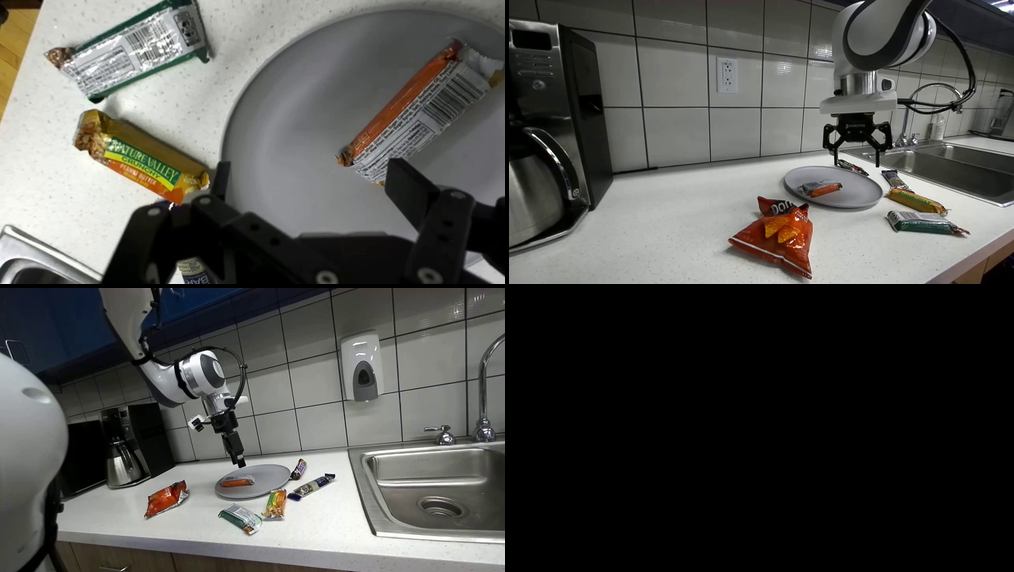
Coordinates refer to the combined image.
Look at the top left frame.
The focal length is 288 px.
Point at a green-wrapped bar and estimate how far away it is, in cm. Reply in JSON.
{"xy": [134, 51], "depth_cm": 21.3}
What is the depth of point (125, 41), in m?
0.210
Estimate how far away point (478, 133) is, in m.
0.228
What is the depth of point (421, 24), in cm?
19.3
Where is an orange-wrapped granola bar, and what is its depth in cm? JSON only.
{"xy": [418, 114], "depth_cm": 20.1}
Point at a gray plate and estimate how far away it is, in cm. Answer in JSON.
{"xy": [300, 118], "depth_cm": 24.1}
